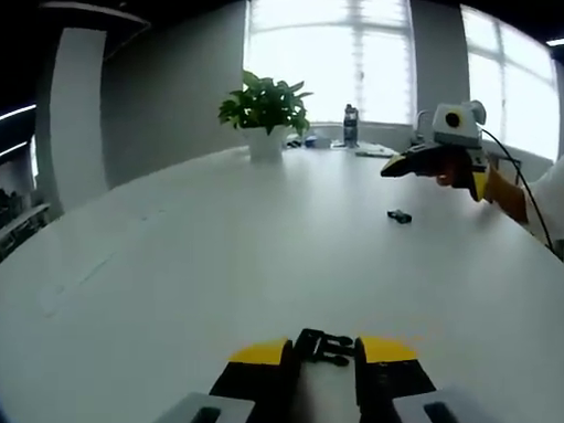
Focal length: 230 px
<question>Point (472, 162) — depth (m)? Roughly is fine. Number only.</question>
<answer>0.2</answer>
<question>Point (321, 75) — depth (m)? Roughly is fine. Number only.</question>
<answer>2.1</answer>
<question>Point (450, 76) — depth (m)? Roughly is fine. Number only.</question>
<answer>1.7</answer>
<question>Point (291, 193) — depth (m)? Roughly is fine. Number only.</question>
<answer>0.4</answer>
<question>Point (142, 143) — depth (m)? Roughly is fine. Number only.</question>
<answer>2.6</answer>
